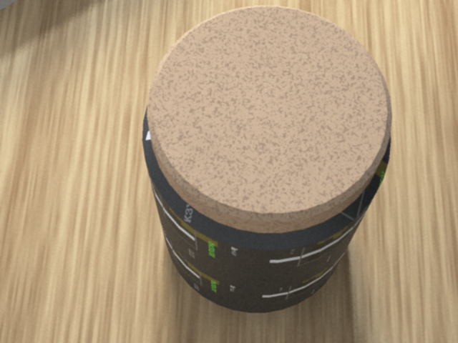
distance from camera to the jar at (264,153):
22.5 centimetres.
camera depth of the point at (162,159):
22.6 centimetres.
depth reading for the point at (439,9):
39.6 centimetres.
